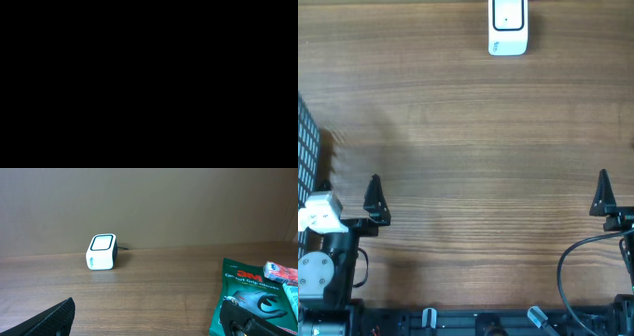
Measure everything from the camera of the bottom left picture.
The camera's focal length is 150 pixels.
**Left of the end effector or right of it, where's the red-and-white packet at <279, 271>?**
Right.

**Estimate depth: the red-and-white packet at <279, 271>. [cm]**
37.5 cm.

